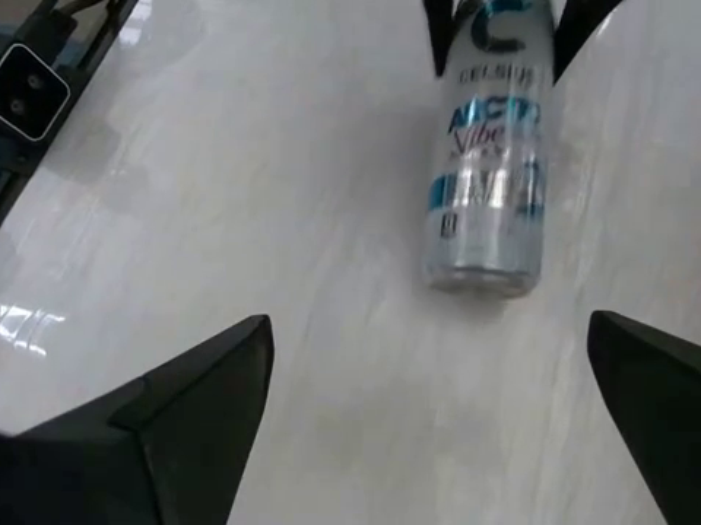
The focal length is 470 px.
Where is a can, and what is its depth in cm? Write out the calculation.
Pixel: (482, 257)
Endpoints: (437, 144), (545, 150)
Span in the image = √((545 − 437)² + (150 − 144)²) = 108 px
True span ≈ 4.8 cm
Distance = focal length × true span ÷ span in the image = 470 × 4.8 ÷ 108 = 20.9 cm
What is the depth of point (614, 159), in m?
0.286
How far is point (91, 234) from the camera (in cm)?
28.4
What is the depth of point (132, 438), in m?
0.057
